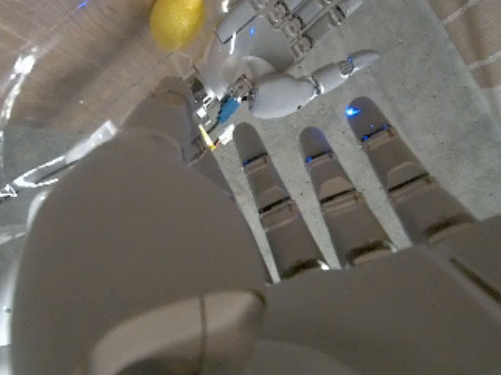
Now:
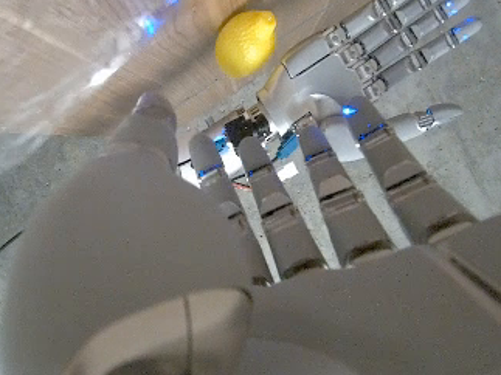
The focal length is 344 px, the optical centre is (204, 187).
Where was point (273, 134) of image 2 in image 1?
[212, 99]
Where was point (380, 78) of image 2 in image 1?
[305, 35]
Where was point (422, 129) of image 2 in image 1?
[340, 75]
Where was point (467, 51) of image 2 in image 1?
[385, 16]
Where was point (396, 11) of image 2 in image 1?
out of view
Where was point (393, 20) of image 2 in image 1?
out of view
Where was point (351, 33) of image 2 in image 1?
out of view
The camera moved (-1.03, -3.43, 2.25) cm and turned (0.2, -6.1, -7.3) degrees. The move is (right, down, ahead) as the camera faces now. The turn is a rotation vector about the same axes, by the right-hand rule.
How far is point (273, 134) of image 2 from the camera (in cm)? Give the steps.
Match in image 1: (212, 99)
Lens distortion: small, but non-square pixels can throw off triangulation
Estimated depth ≈ 33.9 cm
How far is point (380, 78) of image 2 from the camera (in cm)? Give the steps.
Match in image 1: (305, 35)
Lens distortion: small, but non-square pixels can throw off triangulation
Estimated depth ≈ 33.5 cm
